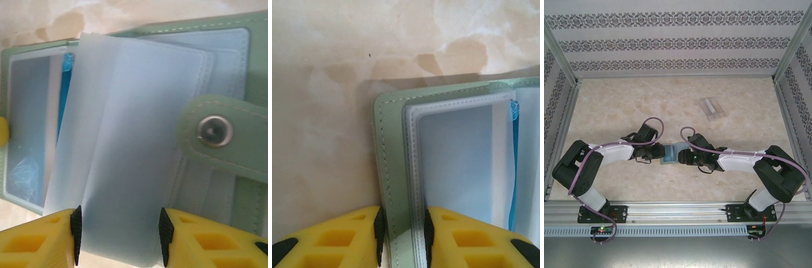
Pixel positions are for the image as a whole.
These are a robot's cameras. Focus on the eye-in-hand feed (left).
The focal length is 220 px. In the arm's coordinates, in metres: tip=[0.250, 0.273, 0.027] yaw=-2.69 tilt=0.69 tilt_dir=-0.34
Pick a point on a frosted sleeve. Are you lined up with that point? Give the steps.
Frosted sleeve: pixel (124, 139)
Spot straight below the gripper: (129, 213)
Offset right in the image ≈ 0.000 m
Offset up in the image ≈ 0.034 m
Image right, in the arm's axes = (cos(yaw), sin(yaw)) = (cos(-2.69), sin(-2.69)) = (-0.900, -0.436)
Image up, in the arm's axes = (-sin(yaw), cos(yaw)) = (0.436, -0.900)
Move = offset right · image right + offset up · image up = 0.000 · (-0.900, -0.436) + 0.034 · (0.436, -0.900) = (0.015, -0.031) m
Goal = tip + move = (0.250, 0.273) + (0.015, -0.031) = (0.265, 0.242) m
Length of the move = √(0.015² + (-0.031)²) = 0.034 m
Lined up (within 0.02 m)? 0.034 ≥ 0.02, so no
